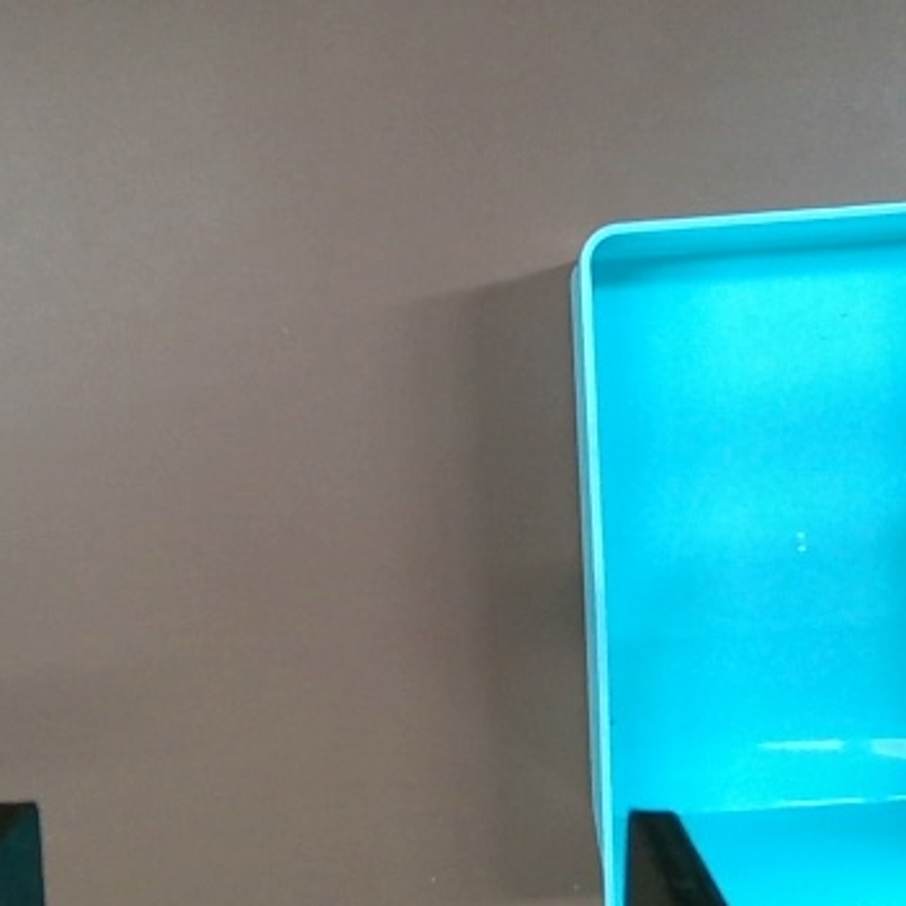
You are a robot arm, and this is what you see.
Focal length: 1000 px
Relative to the gripper, how far over to the left or right is the turquoise bin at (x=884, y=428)? [centimetres] A rough figure will do. Leave out the unit. Use signs: + is right.
25
Depth reading at the turquoise bin? [centimetres] A rough figure will do. Leave out the unit.
50
Homework: given the wrist camera view, must the robot's hand move up or down to point directly at the turquoise bin?
up
